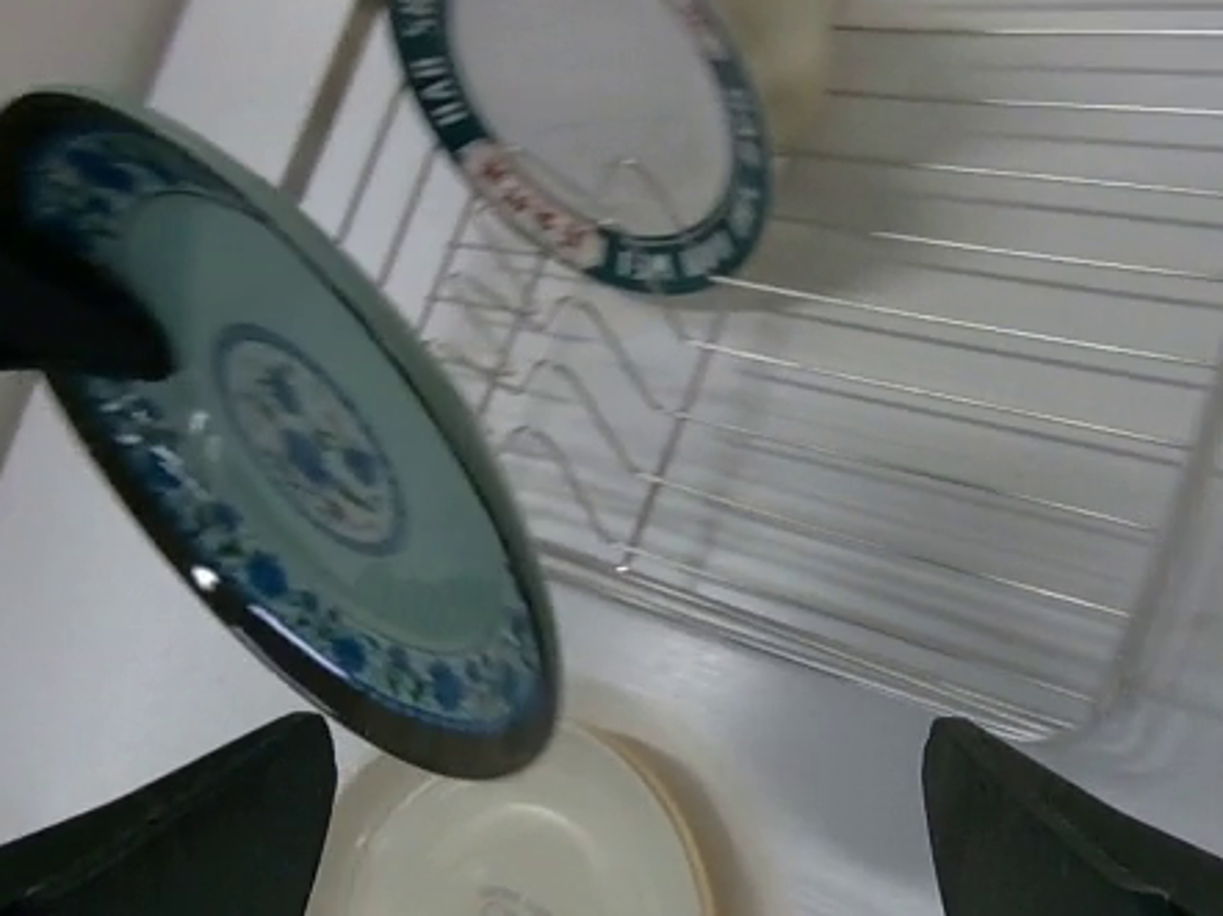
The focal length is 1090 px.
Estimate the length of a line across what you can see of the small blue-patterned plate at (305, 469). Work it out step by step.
True size ≈ 14.4 cm
Edges: (21, 100), (533, 758)
Size in pixels = √((533 - 21)² + (758 - 100)²) = 834 px
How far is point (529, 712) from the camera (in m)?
0.204
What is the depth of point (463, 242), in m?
0.574
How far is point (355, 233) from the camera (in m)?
0.620
